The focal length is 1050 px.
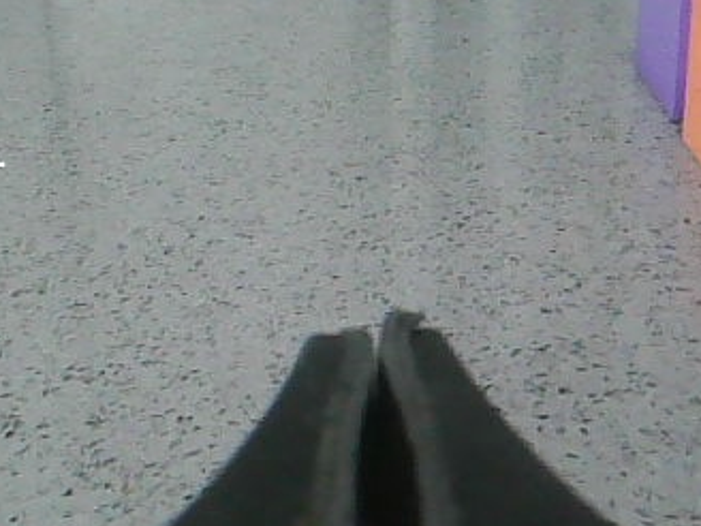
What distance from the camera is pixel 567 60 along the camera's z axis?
44.9 centimetres

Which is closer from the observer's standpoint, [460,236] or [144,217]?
[460,236]

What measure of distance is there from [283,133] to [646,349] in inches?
7.26

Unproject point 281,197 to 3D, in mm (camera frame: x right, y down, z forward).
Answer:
(-23, -22, 351)

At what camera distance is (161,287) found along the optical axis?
0.306 metres

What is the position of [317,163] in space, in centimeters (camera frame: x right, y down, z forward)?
(-1.2, -3.5, 37.3)

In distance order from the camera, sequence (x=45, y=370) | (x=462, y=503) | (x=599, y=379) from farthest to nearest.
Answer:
(x=45, y=370) → (x=599, y=379) → (x=462, y=503)

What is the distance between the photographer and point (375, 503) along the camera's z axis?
0.110 meters

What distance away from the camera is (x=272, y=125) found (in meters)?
0.408

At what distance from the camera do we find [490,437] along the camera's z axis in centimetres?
9.4

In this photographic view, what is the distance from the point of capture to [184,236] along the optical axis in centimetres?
33.2

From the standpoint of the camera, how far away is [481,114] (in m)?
0.404

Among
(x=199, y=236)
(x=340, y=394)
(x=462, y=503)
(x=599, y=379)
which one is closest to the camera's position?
(x=462, y=503)

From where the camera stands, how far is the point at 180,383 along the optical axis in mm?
266

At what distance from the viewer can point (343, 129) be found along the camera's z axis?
15.69 inches

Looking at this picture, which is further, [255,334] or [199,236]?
[199,236]

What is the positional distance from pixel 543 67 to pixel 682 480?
25.5cm

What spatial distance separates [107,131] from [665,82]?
217 millimetres

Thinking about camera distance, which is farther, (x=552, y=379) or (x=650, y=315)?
(x=650, y=315)

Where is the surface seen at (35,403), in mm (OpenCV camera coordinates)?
(-77, 34, 264)

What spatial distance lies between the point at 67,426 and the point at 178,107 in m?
0.205

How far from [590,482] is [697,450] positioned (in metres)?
0.026

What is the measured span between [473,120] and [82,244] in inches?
6.08
